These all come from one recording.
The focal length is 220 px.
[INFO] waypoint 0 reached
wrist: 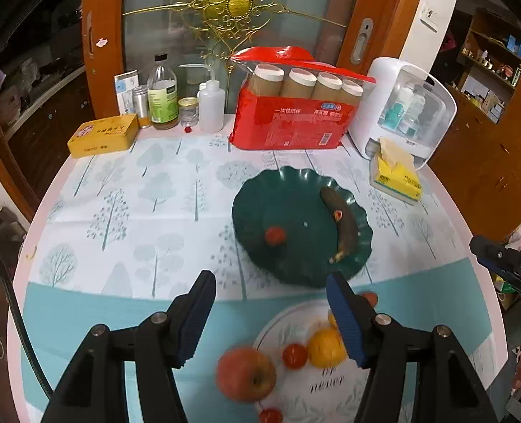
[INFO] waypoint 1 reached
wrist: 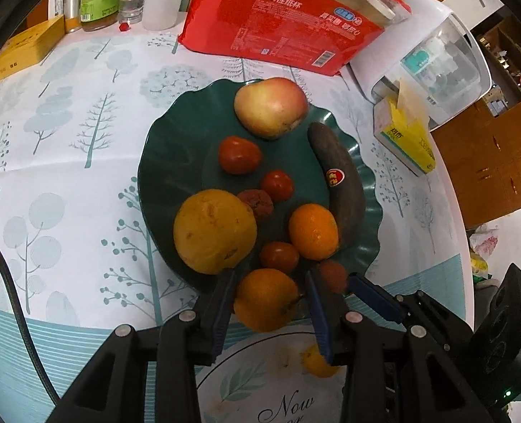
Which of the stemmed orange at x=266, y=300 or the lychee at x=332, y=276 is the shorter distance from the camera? the stemmed orange
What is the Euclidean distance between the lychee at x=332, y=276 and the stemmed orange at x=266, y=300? ~0.077 metres
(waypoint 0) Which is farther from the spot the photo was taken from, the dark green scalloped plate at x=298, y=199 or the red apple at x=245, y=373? the dark green scalloped plate
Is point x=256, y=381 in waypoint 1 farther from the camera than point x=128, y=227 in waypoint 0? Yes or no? no
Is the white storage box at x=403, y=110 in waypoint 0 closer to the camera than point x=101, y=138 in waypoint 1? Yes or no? no
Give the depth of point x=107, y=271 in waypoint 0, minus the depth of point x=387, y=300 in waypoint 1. 0.128 metres
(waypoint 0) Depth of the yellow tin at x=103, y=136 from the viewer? ~0.400 metres
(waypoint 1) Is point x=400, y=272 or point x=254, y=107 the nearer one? point x=254, y=107
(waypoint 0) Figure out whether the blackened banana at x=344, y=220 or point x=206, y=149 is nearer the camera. the blackened banana at x=344, y=220
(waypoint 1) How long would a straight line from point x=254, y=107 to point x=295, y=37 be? ~0.177 metres
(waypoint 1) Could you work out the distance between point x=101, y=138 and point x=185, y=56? ~0.167 metres
